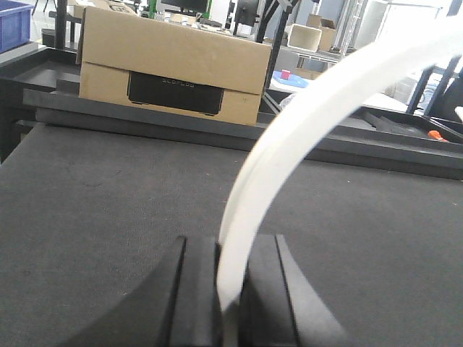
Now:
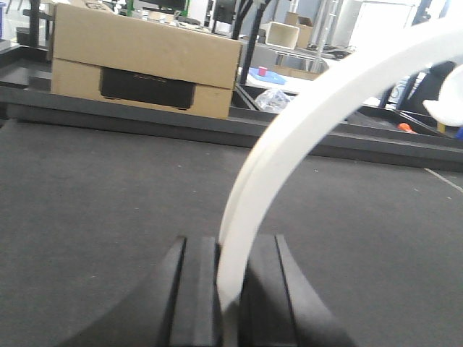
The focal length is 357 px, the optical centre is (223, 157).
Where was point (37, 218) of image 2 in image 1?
[67, 228]
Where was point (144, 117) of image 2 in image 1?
[171, 122]
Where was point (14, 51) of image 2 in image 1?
[41, 53]
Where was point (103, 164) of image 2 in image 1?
[131, 171]
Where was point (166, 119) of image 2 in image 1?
[194, 125]
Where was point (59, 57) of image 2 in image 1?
[88, 61]
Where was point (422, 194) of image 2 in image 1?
[461, 207]
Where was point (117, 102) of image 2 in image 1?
[145, 107]
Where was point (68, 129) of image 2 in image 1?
[95, 134]
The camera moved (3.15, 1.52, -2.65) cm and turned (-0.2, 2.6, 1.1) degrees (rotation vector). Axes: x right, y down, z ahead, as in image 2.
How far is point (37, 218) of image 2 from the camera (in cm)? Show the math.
Same point in image 1: (67, 228)
Lens distortion: small
Corrected for the turn = (67, 228) rotated by (0.2, -2.6, -1.1) degrees = (49, 231)
Shift in y = 231 - 218 = 13 px
Pixels from centre = 231 - 157 = 74 px
Depth = (focal length · move down - pixels from centre · move ahead) / shift = (357 · 1.52 - 74 · (-2.65)) / 13 = (542.64 - (-196.1)) / 13 = 738.74 / 13 = 56.8 cm
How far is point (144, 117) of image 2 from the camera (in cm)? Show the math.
Same point in image 1: (171, 122)
Lens distortion: small
Corrected for the turn = (171, 122) rotated by (0.2, -2.6, -1.1) degrees = (154, 122)
Shift in x = 154 - 144 = 10 px
Pixels from centre = 154 - 223 = -69 px
Depth = (focal length · move right - pixels from centre · move ahead) / shift = (357 · 3.15 - (-69) · (-2.65)) / 10 = (1124.55 - 182.85) / 10 = 941.7 / 10 = 94.2 cm
